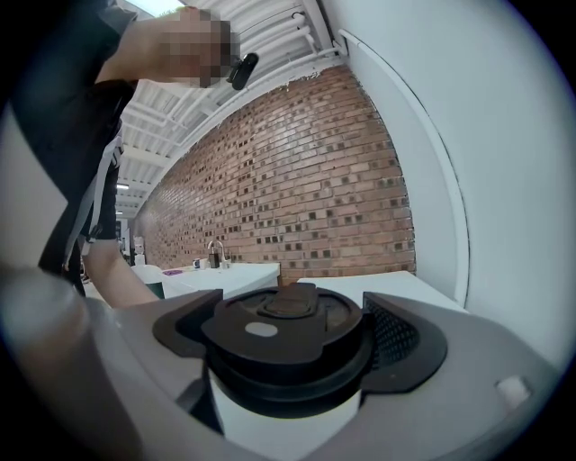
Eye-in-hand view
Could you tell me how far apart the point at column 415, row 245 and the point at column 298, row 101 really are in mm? 1350
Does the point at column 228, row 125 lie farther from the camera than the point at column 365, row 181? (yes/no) Yes
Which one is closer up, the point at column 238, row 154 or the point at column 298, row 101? point at column 298, row 101
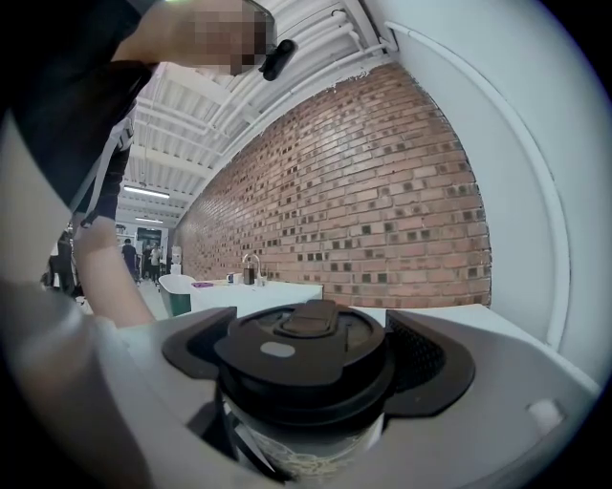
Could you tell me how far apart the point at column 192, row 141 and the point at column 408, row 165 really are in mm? 2598
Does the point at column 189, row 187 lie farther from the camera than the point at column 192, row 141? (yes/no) Yes
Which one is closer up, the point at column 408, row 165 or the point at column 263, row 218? point at column 408, row 165
